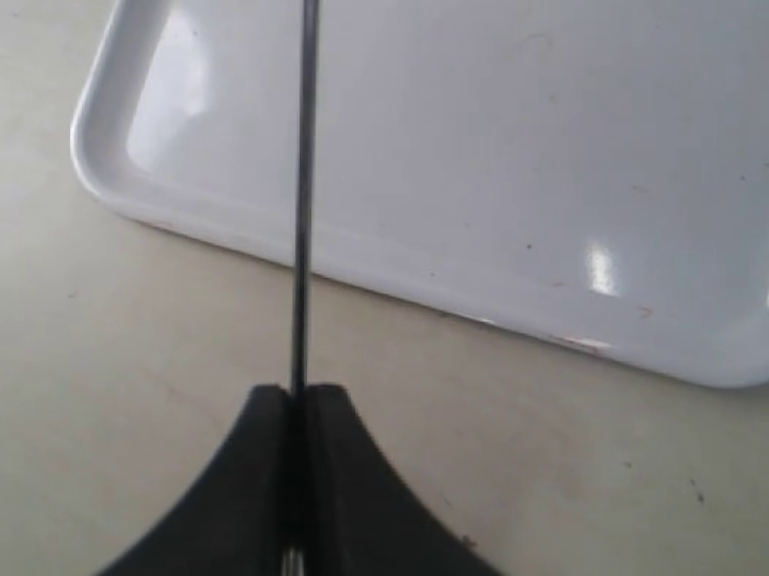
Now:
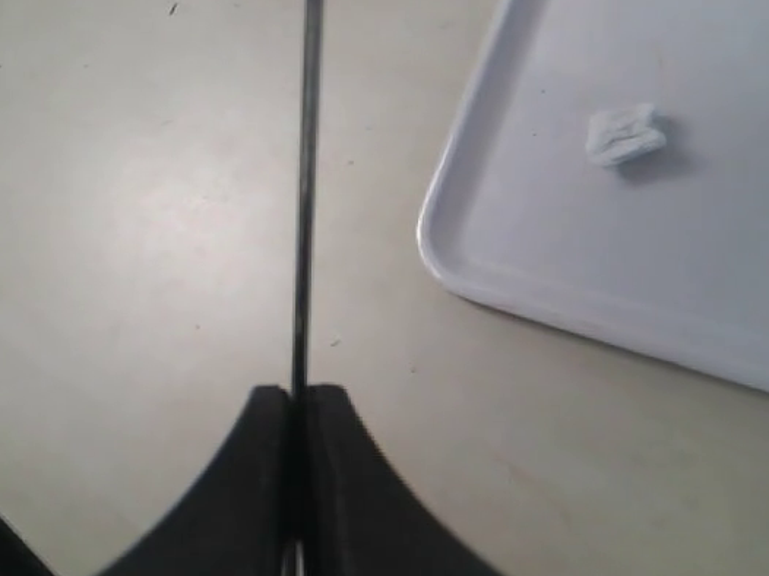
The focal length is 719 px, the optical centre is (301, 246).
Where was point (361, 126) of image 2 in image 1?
[7, 13]
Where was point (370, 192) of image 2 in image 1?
[20, 94]
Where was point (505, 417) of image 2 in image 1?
[164, 338]
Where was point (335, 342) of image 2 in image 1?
out of view
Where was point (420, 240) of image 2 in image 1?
[74, 152]
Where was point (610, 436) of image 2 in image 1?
[261, 348]
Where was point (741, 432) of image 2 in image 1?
[372, 334]
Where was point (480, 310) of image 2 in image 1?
[140, 228]
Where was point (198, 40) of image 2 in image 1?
out of view
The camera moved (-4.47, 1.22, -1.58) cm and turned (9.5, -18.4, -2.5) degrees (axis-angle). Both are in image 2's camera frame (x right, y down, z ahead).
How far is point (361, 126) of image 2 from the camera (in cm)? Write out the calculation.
Same point in image 1: (7, 13)
Lens distortion: small
Without the rotation = (7, 13) rotated by (-9.5, 18.4, 2.5) degrees = (266, 145)
Disparity in x = 266 - 361 = -95 px
Pixels from centre = 266 - 301 = -35 px
Depth = (focal length × move right - pixels from centre × move ahead) / disparity = (719 × (-4.47) - (-35) × (-1.58)) / (-95) = (-3213.93 - 55.3) / (-95) = -3269.23 / (-95) = 34.4 cm
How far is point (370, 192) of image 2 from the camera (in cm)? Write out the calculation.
Same point in image 1: (20, 94)
Lens distortion: small
Without the rotation = (20, 94) rotated by (-9.5, 18.4, 2.5) degrees = (271, 216)
Disparity in x = 271 - 370 = -99 px
Pixels from centre = 271 - 301 = -30 px
Depth = (focal length × move right - pixels from centre × move ahead) / disparity = (719 × (-4.47) - (-30) × (-1.58)) / (-99) = (-3213.93 - 47.4) / (-99) = -3261.33 / (-99) = 32.9 cm
